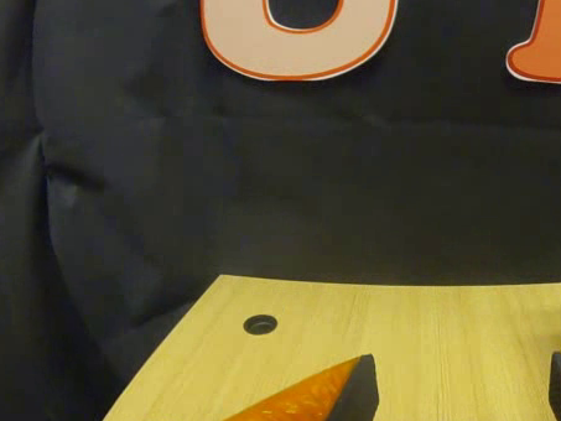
Distance from camera to the pale wooden desktop at (437, 334) minus distance to the spot at pixel (389, 8): what is it?
(a) 275 millimeters
(b) 132 millimeters
(b) 132 millimeters
I'm checking: the spot at pixel (507, 233) further than 800 millimeters from the camera?
(a) Yes
(b) No
(b) No
Checking: how far is the spot at pixel (476, 56) from my camera right now?
(a) 193 millimeters
(b) 392 millimeters
(c) 275 millimeters
(d) 135 millimeters
(b) 392 millimeters
Which is closer to where the photo was taken from, the spot at pixel (256, 219) or the spot at pixel (430, 177)?
(a) the spot at pixel (256, 219)
(b) the spot at pixel (430, 177)
(b) the spot at pixel (430, 177)
Give the depth of the spot at pixel (443, 83) relative to the camera.
(a) 803 millimeters
(b) 1516 millimeters
(c) 425 millimeters
(c) 425 millimeters
depth of the spot at pixel (358, 332)
(a) 570 millimeters
(b) 935 millimeters
(a) 570 millimeters
